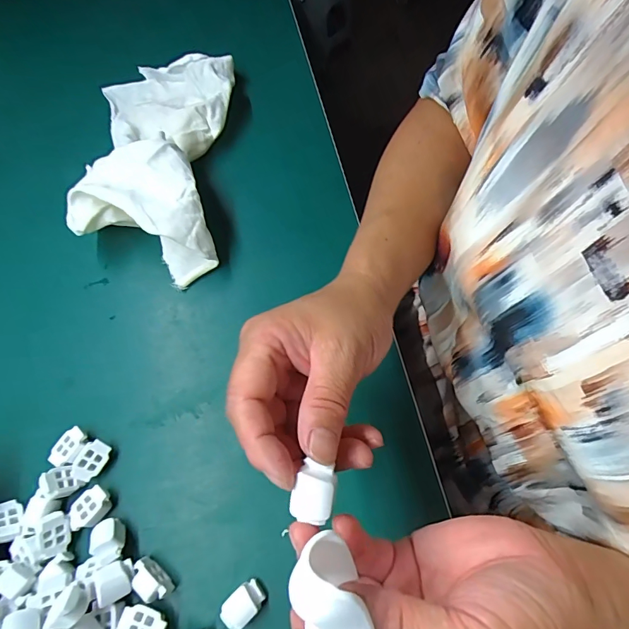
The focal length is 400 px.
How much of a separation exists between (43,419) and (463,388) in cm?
31.9

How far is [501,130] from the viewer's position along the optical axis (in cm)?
20.4

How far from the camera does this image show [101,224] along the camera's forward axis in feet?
1.121

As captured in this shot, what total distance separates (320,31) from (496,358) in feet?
4.953

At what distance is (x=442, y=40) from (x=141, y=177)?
193.7 cm

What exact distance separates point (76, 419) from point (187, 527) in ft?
0.389

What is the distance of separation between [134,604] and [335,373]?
20.5cm

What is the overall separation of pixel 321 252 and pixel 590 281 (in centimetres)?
25.3

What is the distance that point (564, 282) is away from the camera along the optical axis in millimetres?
190

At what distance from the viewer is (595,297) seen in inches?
7.09

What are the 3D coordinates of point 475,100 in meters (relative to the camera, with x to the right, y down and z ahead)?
(0.102, -0.135, 0.256)

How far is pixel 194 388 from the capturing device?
31.7 cm

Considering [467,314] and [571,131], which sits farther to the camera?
[467,314]

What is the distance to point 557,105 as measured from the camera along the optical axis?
0.571 ft

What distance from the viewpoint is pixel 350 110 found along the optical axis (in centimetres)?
170.8

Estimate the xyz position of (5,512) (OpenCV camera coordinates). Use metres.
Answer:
(-0.210, 0.135, 0.275)

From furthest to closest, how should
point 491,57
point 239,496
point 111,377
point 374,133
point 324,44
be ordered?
1. point 374,133
2. point 324,44
3. point 111,377
4. point 239,496
5. point 491,57

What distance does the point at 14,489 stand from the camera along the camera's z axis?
0.288 meters

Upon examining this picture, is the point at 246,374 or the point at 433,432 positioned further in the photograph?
the point at 433,432

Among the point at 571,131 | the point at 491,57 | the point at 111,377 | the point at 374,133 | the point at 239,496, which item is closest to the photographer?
the point at 571,131

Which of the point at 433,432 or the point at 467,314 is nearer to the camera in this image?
the point at 467,314

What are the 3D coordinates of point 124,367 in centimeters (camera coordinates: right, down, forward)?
(-15.4, 4.3, 32.7)

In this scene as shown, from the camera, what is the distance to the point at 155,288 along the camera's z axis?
35.0 centimetres
